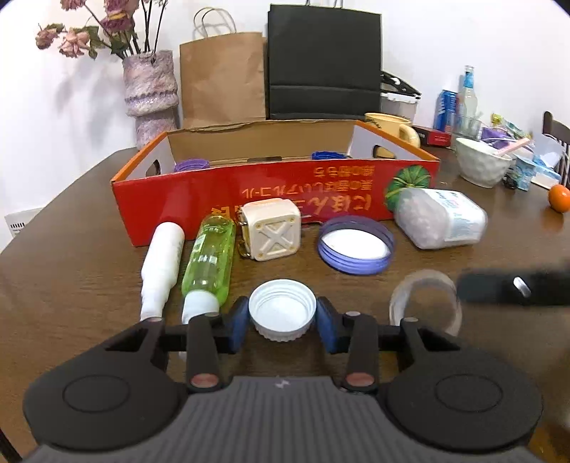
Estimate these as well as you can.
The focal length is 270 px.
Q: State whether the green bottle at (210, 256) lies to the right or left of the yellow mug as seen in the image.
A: left
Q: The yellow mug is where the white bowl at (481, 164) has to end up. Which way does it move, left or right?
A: left
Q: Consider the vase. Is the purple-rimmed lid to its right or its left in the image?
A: right
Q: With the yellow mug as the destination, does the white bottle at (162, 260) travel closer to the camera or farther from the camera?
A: farther
